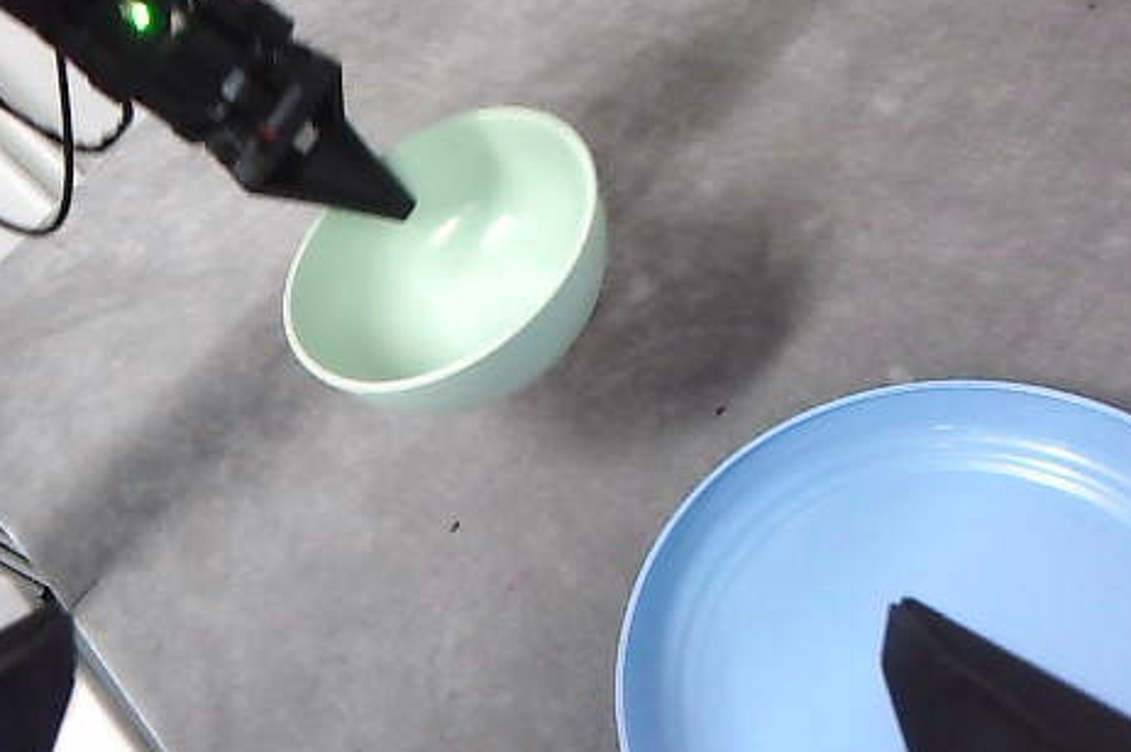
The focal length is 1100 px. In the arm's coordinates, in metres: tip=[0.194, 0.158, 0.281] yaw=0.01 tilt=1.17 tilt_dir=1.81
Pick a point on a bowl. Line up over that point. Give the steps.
Bowl: pixel (448, 267)
Going straight down, the gripper lands: below the picture
Error right in the picture ~ -0.108 m
Error up in the picture ~ 0.290 m
Picture right, in the arm's axes = (cos(yaw), sin(yaw)) = (cos(0.01), sin(0.01)) = (1.000, 0.010)
Picture up, in the arm's axes = (-sin(yaw), cos(yaw)) = (-0.010, 1.000)
Move = error right * picture right + error up * picture up = -0.108 * (1.000, 0.010) + 0.290 * (-0.010, 1.000) = (-0.111, 0.289) m
Goal = tip + move = (0.194, 0.158) + (-0.111, 0.289) = (0.083, 0.447) m
Length of the move = sqrt((-0.111)**2 + 0.289**2) = 0.310 m
Lined up to begin with (within 0.02 m)? 0.310 >= 0.02, so no
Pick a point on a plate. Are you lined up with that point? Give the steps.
Plate: pixel (802, 645)
Going straight down, the gripper lands: below the picture
Error right in the picture ~ -0.008 m
Error up in the picture ~ 0.119 m
Picture right, in the arm's axes = (cos(yaw), sin(yaw)) = (cos(0.01), sin(0.01)) = (1.000, 0.010)
Picture up, in the arm's axes = (-sin(yaw), cos(yaw)) = (-0.010, 1.000)
Move = error right * picture right + error up * picture up = -0.008 * (1.000, 0.010) + 0.119 * (-0.010, 1.000) = (-0.009, 0.119) m
Goal = tip + move = (0.194, 0.158) + (-0.009, 0.119) = (0.185, 0.277) m
Length of the move = sqrt((-0.009)**2 + 0.119**2) = 0.119 m
Lined up (within 0.02 m)? 0.119 >= 0.02, so no
